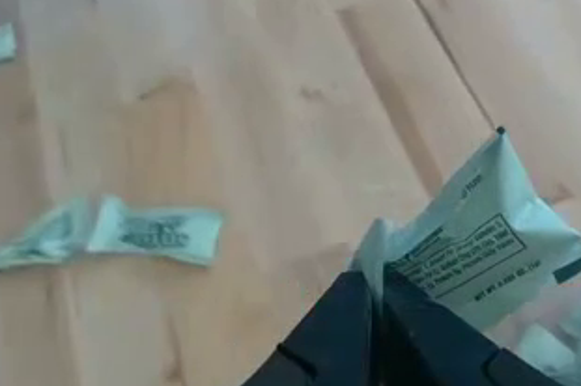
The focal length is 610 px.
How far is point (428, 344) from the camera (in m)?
0.078
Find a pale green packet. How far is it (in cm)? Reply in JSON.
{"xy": [486, 248], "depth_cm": 10.3}
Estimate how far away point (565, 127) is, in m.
0.297
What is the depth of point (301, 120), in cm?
31.5
